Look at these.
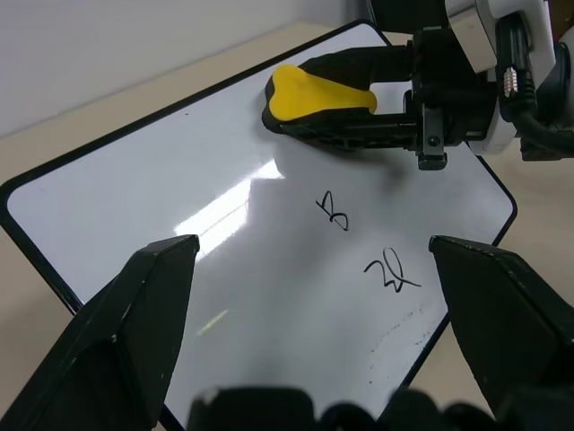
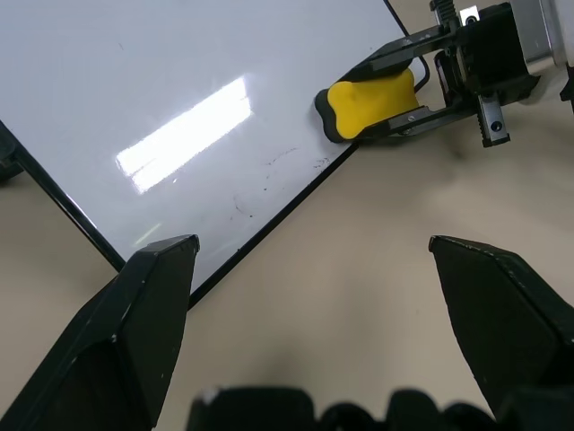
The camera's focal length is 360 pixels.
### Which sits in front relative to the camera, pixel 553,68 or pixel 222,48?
pixel 553,68

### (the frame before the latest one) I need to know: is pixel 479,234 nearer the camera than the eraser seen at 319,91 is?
no

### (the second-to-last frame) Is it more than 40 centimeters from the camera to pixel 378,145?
no

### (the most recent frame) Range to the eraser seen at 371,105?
22.7 centimeters

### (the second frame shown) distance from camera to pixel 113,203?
16.2 centimeters

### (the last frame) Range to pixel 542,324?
6.2 centimeters

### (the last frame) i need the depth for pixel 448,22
20.1 centimeters

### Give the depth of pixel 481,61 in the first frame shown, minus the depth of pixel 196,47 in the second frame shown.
-4.1 centimeters

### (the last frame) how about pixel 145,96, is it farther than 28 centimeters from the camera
no

